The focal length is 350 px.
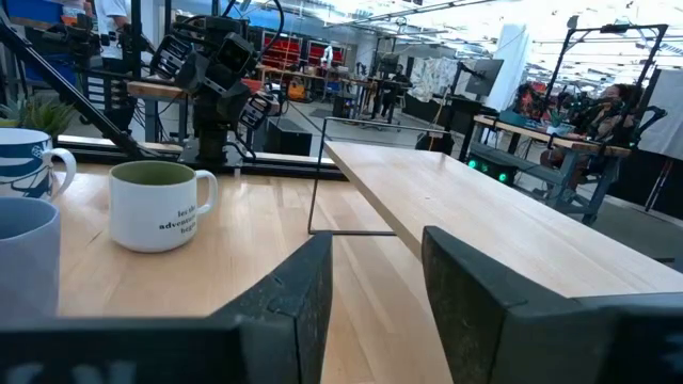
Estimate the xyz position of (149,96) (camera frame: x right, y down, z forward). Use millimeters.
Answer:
(-1004, -508, 1814)

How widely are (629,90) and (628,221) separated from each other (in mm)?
1300

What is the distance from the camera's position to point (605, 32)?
3.35 meters

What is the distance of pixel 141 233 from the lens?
0.41 metres

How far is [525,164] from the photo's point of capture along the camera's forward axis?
11.050 feet

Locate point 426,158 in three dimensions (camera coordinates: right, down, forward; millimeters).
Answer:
(125, -51, 513)

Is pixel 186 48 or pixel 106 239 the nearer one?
pixel 106 239

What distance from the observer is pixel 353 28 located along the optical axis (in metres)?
4.85

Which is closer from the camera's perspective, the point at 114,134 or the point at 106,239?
the point at 106,239

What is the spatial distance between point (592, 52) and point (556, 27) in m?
0.75

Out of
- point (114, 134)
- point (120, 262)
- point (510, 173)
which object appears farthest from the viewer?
point (510, 173)

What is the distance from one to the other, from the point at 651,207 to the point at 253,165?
4882 mm

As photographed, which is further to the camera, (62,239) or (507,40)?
(507,40)

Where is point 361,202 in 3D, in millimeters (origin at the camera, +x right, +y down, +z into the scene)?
(41, 18, 711)

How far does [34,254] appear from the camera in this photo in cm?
26.5

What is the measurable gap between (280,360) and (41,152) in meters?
0.47

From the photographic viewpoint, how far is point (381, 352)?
33.5cm

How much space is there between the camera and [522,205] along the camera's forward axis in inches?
14.31

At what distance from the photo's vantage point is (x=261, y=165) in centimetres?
77.1

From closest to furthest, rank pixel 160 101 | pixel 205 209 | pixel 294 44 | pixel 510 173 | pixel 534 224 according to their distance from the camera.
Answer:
pixel 534 224 < pixel 205 209 < pixel 160 101 < pixel 510 173 < pixel 294 44

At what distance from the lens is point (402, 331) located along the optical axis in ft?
1.21

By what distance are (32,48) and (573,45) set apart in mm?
4311

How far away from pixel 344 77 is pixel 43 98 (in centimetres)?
452.3
